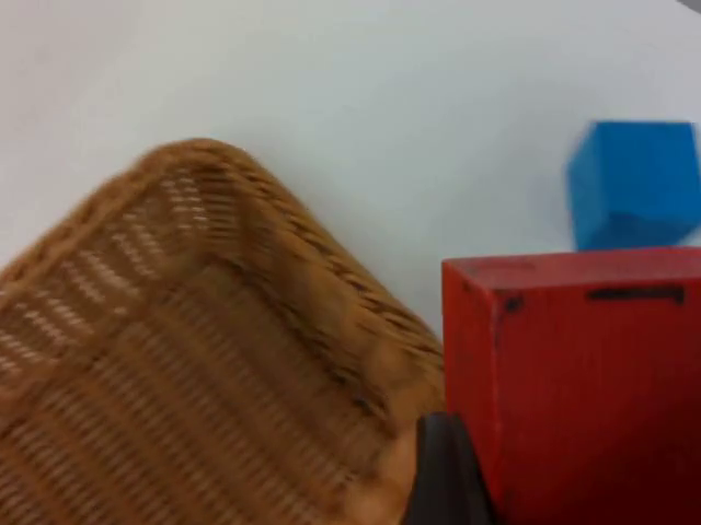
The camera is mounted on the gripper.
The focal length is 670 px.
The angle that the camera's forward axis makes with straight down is 19 deg.
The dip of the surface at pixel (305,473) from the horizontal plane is 1 deg.
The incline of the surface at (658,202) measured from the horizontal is 3 deg.
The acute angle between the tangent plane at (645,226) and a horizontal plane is 85 deg.
